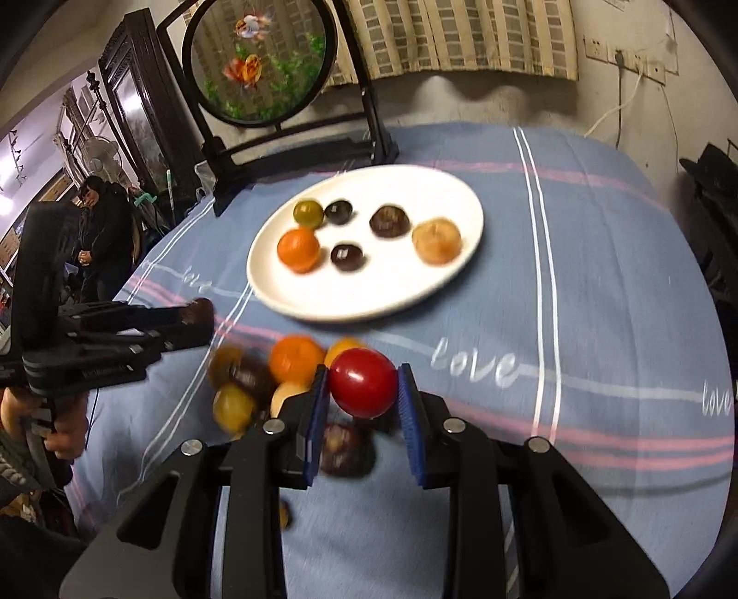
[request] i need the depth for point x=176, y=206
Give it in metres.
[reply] Its depth is about 1.374 metres.
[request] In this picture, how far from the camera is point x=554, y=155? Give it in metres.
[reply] Somewhere near 0.317 metres.
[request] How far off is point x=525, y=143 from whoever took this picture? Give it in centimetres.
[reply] It's roughly 35.4 centimetres from the lens.
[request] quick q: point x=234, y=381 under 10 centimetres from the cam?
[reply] nope
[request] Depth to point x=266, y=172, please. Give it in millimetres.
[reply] Around 490 millimetres.
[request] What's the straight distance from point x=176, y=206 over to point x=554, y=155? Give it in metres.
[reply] Around 1.816 metres, point to point.
